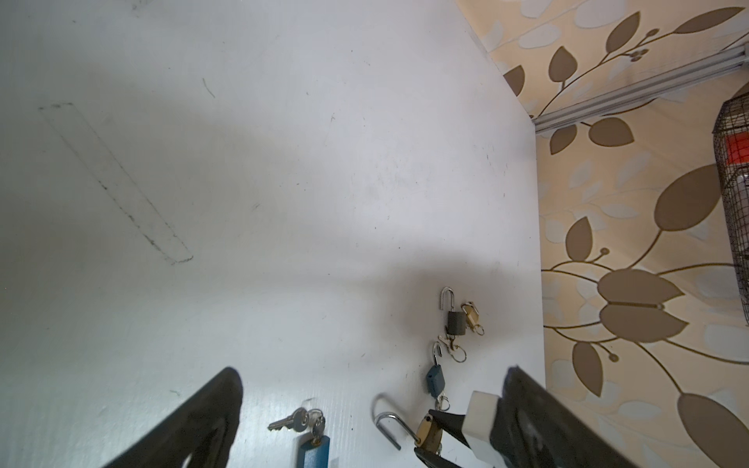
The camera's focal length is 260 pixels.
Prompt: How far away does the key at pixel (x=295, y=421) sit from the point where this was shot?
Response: About 19.3 centimetres

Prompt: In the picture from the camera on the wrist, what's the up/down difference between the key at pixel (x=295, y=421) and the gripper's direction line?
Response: 11.5 centimetres down

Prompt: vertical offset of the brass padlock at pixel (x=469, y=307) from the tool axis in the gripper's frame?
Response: 17.3 centimetres down

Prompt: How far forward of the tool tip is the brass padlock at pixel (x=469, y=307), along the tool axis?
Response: About 23.1 centimetres

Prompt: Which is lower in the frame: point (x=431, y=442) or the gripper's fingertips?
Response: Point (x=431, y=442)

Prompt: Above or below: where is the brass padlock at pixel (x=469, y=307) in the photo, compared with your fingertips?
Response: Above

